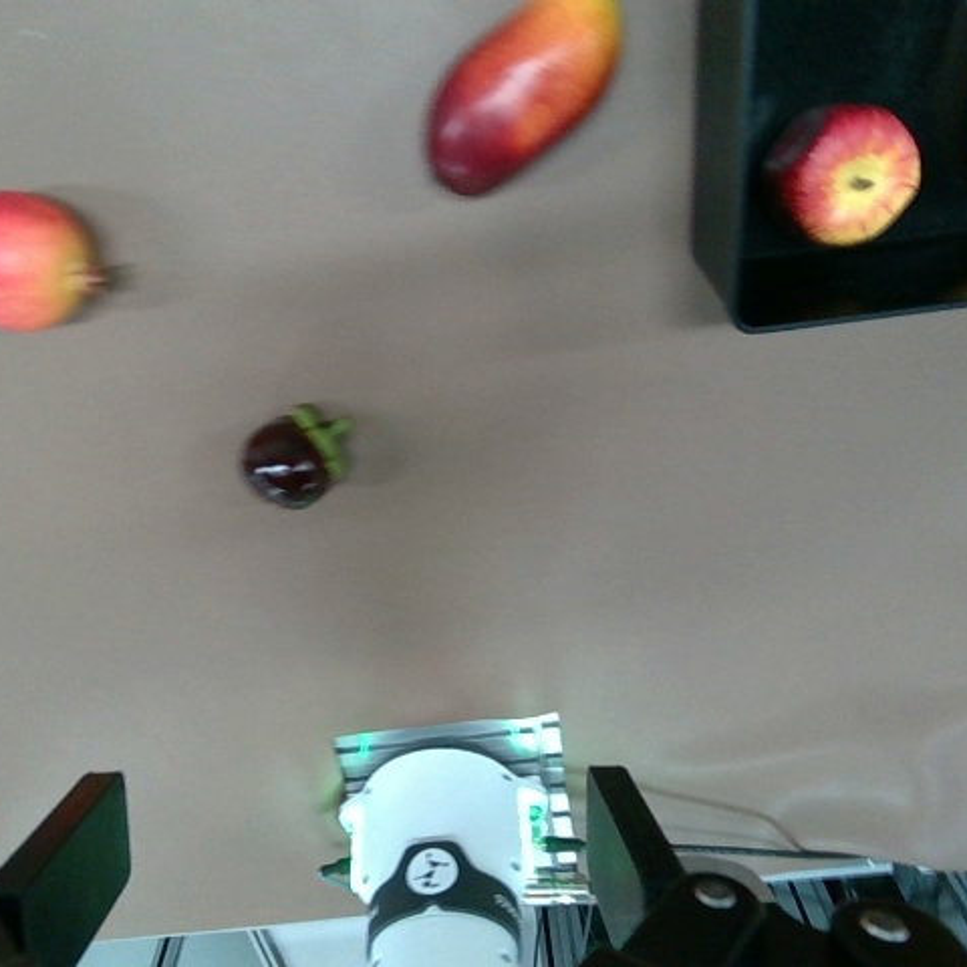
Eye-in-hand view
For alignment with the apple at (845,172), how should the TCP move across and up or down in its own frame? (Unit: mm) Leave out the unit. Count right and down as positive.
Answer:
[228, -203]
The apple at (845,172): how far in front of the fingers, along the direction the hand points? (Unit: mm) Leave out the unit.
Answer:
245
